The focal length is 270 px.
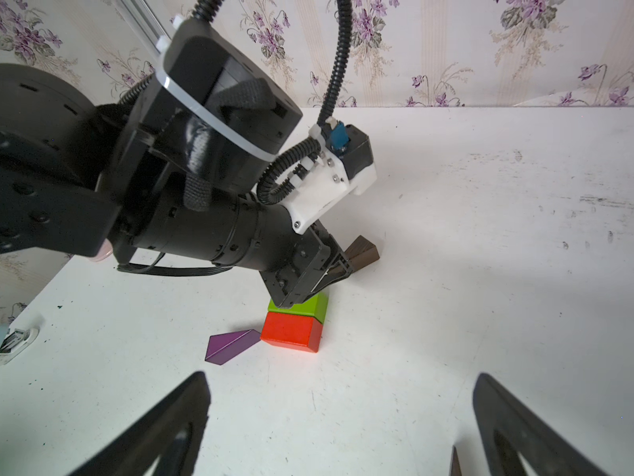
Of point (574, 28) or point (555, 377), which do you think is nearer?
point (555, 377)

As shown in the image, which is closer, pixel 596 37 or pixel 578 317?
pixel 578 317

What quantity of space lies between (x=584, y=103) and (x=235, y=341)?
55.8 centimetres

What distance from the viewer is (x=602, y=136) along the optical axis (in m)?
0.309

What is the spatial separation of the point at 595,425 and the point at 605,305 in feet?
0.316

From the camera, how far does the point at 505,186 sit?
1.055 feet

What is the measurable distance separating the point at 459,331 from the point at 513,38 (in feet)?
1.243

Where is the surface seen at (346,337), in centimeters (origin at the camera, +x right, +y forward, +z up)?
(3.4, 29.4, -10.2)

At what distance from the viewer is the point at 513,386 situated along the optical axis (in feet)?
0.721

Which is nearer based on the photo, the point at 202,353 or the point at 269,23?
the point at 202,353

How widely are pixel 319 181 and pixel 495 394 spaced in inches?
7.09

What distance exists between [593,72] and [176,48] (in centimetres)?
49.7

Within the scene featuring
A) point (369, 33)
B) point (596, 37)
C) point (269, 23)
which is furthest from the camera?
point (269, 23)

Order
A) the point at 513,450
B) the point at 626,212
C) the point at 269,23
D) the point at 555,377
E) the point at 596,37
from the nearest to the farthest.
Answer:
1. the point at 513,450
2. the point at 555,377
3. the point at 626,212
4. the point at 596,37
5. the point at 269,23

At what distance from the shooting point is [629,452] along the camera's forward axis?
7.00 inches

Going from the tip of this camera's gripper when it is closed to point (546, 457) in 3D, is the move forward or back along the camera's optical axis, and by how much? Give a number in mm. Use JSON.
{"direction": "back", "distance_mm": 36}

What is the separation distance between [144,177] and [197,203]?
0.094ft

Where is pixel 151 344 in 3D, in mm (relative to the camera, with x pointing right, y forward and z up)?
(-232, 391, -140)

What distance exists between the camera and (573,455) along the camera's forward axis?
0.190ft

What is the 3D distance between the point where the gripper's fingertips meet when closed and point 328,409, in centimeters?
20.0

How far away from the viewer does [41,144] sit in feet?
0.381

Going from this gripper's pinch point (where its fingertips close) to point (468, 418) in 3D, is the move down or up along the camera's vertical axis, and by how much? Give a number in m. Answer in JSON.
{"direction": "down", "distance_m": 0.093}

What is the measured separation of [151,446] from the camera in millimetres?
72

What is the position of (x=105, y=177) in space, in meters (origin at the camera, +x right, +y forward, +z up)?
(-0.107, 0.142, 0.029)

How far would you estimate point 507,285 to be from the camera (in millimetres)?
263

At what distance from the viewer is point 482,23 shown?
1.170 ft

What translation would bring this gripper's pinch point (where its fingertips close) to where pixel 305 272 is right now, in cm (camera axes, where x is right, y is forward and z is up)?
(-1.6, 13.4, 2.3)
